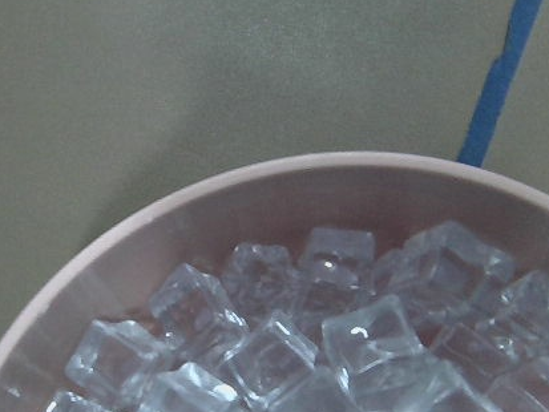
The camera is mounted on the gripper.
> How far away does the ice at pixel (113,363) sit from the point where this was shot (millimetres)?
187 millimetres.
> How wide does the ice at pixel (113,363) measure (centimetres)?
2.5 centimetres.
